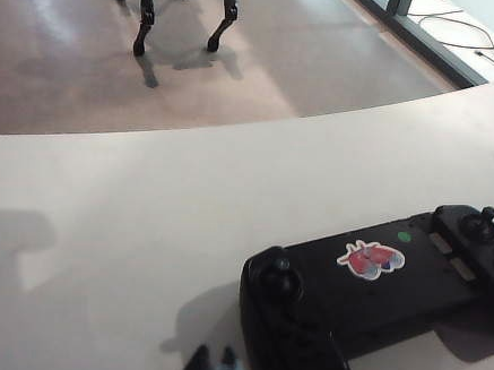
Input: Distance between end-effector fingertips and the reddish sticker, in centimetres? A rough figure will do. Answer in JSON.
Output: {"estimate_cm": 29}
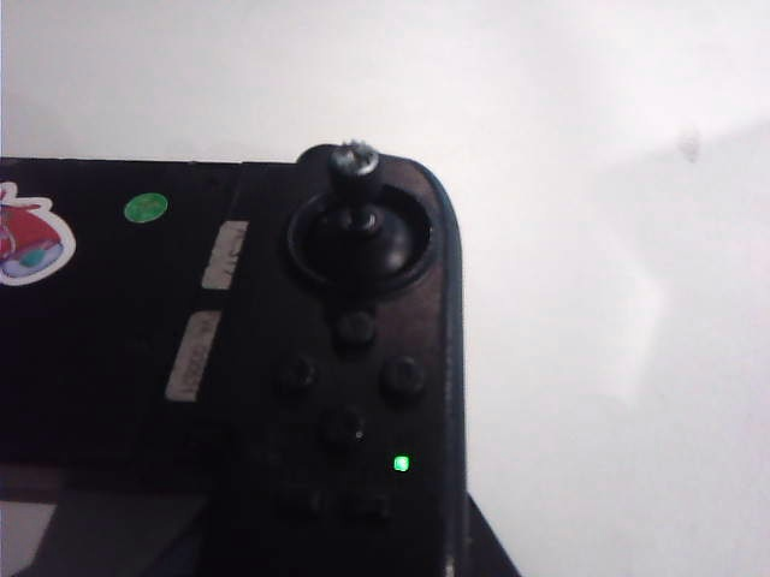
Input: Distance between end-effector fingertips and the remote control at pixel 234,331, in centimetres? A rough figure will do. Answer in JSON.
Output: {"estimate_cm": 4}
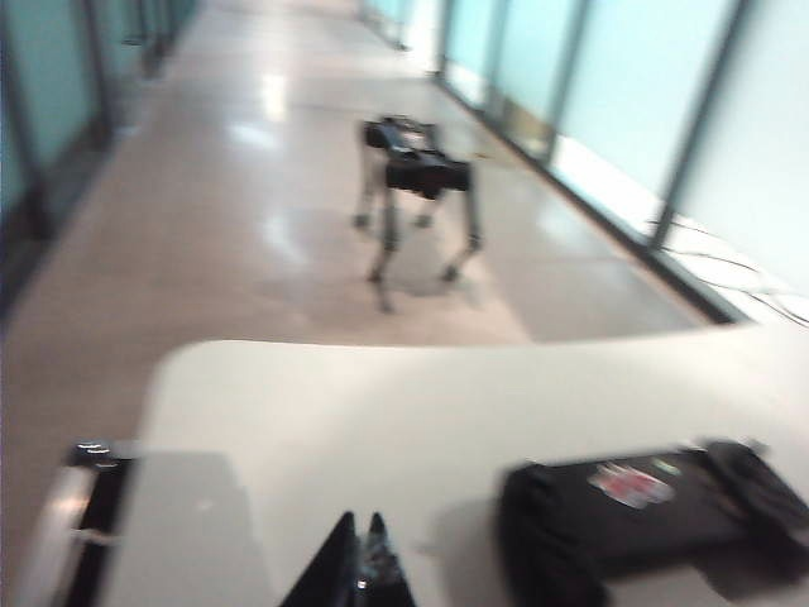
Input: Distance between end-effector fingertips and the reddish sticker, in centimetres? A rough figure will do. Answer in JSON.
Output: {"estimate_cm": 37}
